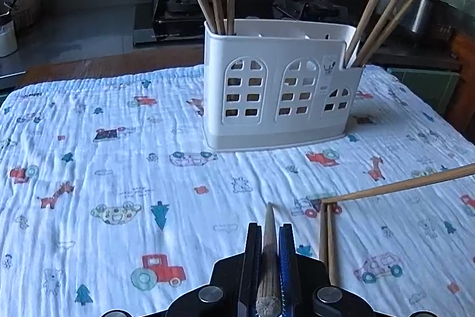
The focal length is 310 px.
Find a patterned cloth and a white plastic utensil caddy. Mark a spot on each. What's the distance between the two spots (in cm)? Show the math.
Patterned cloth: pixel (95, 201), depth ~ 27.8 cm
White plastic utensil caddy: pixel (277, 87), depth ~ 33.2 cm
Gap in the image plane ~ 22.1 cm
Depth gap = 33.2 - 27.8 = 5.4 cm
Distance = sqrt(gap in the image plane**2 + depth gap**2) = sqrt(22.1**2 + 5.4**2) = 22.8 cm
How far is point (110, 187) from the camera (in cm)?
29.7
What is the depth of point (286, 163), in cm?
36.5
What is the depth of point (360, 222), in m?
0.307
